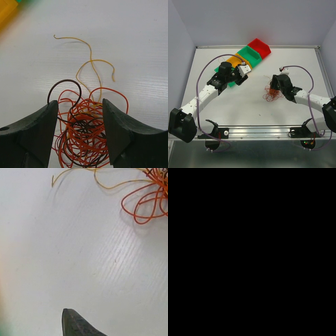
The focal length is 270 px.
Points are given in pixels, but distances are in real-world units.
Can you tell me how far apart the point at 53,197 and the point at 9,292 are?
0.14 meters

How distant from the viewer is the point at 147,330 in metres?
0.30

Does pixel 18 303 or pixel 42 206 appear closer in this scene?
pixel 18 303

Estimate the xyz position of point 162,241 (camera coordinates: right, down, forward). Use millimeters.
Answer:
(88, -11, 333)

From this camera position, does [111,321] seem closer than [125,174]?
Yes

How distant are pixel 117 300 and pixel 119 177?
15.6cm

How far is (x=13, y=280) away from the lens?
33.7cm

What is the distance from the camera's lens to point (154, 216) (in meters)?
0.34

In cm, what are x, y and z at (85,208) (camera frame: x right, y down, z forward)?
(0.0, -5.5, 35.6)

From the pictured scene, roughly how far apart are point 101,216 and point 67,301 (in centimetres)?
11.5

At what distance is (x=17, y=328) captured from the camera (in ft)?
1.04

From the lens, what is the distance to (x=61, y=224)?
353 mm

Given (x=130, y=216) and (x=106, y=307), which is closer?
(x=106, y=307)

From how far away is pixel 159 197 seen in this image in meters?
0.35

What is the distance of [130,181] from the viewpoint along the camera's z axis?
14.15 inches

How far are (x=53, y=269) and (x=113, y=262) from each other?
0.240ft

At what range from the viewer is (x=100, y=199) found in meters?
0.36

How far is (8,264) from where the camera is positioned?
1.131 feet

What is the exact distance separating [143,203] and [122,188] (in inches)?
1.28

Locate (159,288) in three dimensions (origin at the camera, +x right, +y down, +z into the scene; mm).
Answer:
(83, 42, 317)

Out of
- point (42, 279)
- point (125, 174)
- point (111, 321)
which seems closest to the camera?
point (111, 321)

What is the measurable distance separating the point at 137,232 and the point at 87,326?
0.24 metres

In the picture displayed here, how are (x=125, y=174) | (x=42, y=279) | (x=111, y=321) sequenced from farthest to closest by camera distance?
(x=125, y=174) > (x=42, y=279) > (x=111, y=321)
